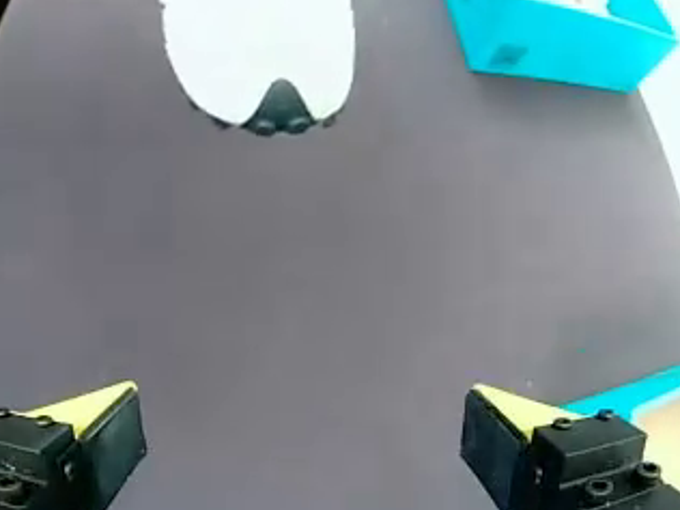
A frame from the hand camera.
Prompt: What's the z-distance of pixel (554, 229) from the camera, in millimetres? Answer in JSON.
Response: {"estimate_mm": 481}

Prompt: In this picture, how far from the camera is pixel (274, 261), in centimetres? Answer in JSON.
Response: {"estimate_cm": 42.2}

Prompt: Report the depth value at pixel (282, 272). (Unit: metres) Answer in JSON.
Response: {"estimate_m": 0.420}

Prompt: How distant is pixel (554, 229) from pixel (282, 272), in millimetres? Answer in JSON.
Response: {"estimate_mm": 309}

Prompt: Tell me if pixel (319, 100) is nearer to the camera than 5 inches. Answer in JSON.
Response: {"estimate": false}

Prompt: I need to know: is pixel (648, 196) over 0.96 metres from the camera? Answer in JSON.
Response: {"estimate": false}

